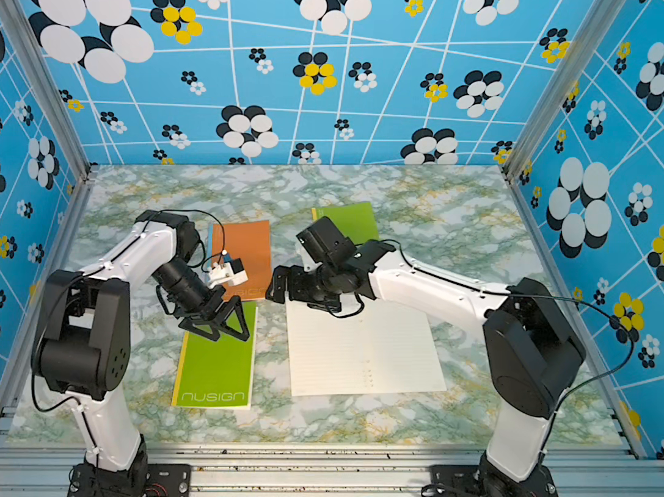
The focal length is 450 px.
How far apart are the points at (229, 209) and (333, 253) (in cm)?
48.3
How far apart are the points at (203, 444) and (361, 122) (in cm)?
82.1
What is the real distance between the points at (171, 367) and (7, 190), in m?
0.500
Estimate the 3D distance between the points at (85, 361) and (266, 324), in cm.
49.7
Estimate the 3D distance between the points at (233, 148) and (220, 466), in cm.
76.2
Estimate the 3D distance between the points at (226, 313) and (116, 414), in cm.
22.3
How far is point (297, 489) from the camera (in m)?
0.765
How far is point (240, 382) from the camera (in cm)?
84.6
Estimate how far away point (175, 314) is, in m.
0.799
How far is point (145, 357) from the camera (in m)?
0.900
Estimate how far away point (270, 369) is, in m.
0.885
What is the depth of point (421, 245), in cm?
107.2
